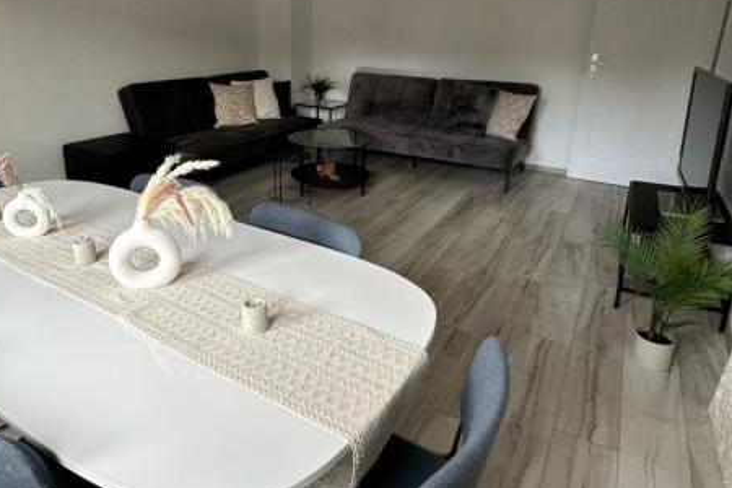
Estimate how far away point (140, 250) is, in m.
1.345
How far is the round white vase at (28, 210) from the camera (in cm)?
167.8
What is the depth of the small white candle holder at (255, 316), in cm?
114.9
